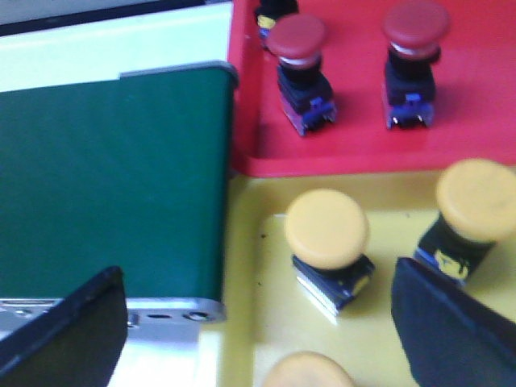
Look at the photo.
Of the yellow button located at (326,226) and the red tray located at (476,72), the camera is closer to the yellow button.
